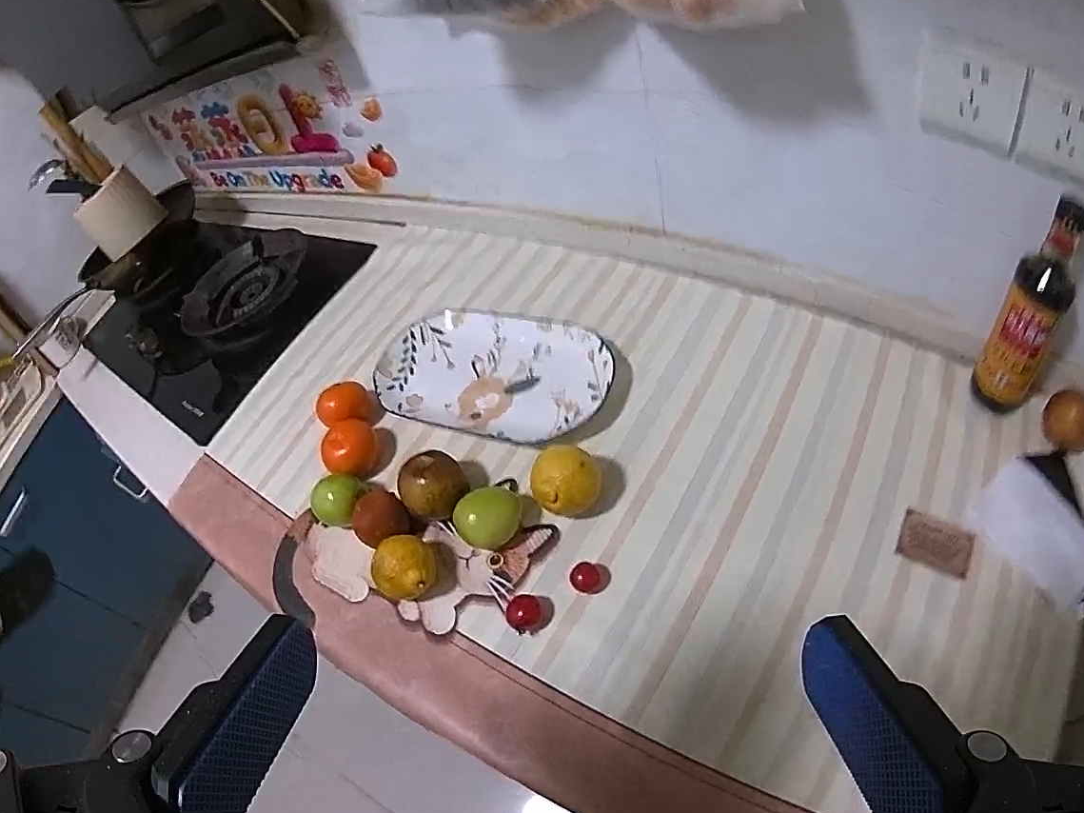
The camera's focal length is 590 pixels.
**Question:** Please work out how wide the brown fruit at column 432, row 481 is.
a) 6.1 centimetres
b) 9.8 centimetres
**Answer:** a) 6.1 centimetres

**Question:** Figure out whether the sauce bottle or the floral oval plate is nearer the camera.
a) the floral oval plate
b) the sauce bottle
**Answer:** b) the sauce bottle

